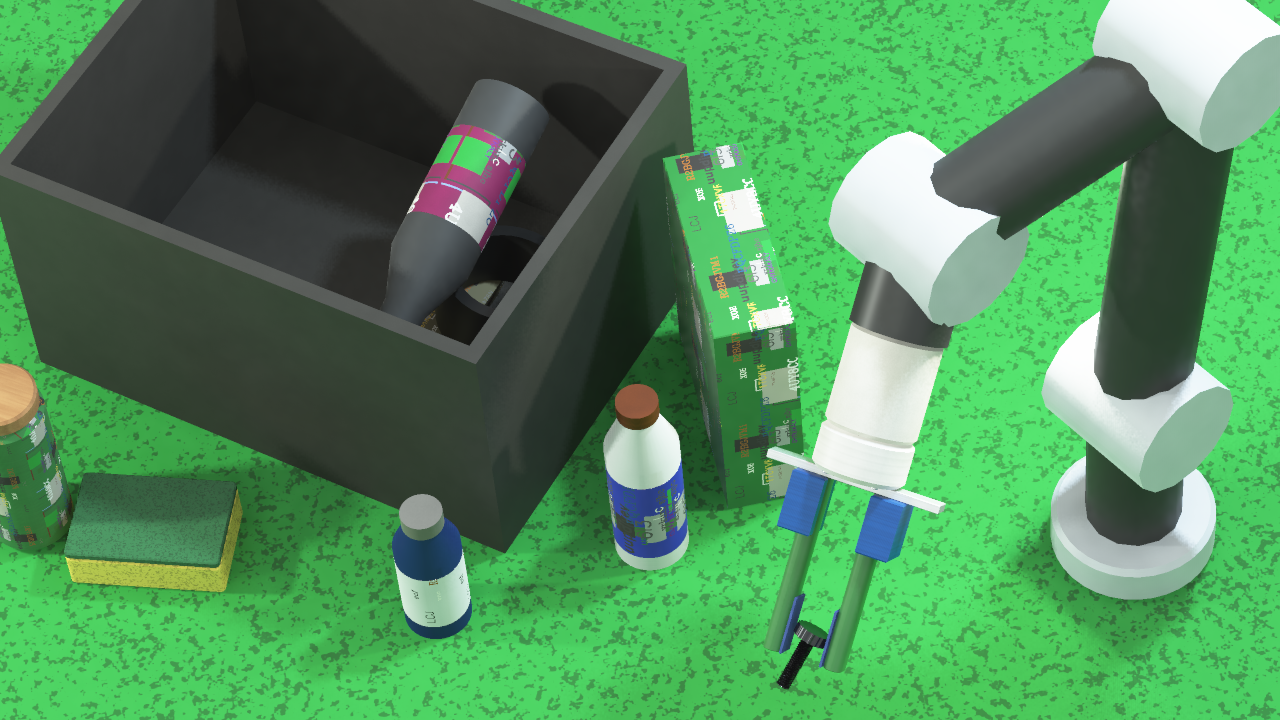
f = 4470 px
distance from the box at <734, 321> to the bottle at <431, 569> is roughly 0.27 meters
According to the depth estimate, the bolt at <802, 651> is 2.93 meters from the camera.
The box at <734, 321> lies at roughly 3.05 meters from the camera.
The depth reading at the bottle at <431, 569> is 3.08 meters.
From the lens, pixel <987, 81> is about 3.44 meters away.
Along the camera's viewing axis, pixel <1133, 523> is 3.10 meters out.
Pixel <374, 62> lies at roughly 3.35 meters from the camera.
